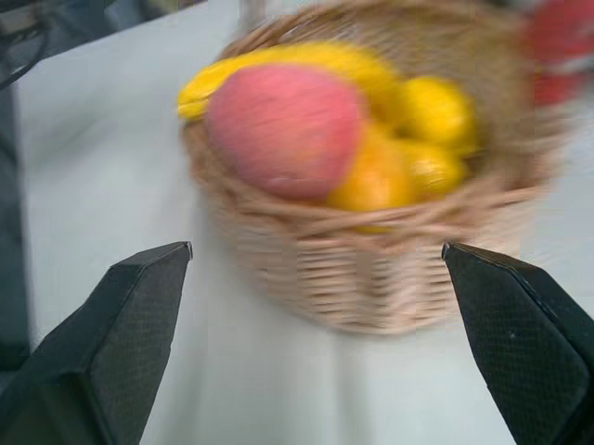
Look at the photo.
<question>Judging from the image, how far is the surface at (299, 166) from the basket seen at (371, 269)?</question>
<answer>The estimated distance from the basket seen at (371, 269) to the surface at (299, 166) is 5.1 centimetres.</answer>
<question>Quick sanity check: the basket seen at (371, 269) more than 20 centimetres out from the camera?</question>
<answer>no</answer>
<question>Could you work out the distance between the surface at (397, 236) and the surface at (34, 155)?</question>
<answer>In the real scene, the surface at (397, 236) and the surface at (34, 155) are separated by 39.1 centimetres, point to point.</answer>
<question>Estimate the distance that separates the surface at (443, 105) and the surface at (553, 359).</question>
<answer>The vector from the surface at (443, 105) to the surface at (553, 359) has a length of 22.5 centimetres.</answer>
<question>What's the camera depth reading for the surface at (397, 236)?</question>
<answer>The distance from the camera to the surface at (397, 236) is 13.5 centimetres.</answer>
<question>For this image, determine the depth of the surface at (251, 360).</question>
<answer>Measured from the camera, the surface at (251, 360) is 21.2 centimetres away.</answer>
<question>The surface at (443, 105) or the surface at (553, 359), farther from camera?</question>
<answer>Looking at the surface at (443, 105) and the surface at (553, 359), the one further back is the surface at (443, 105).</answer>
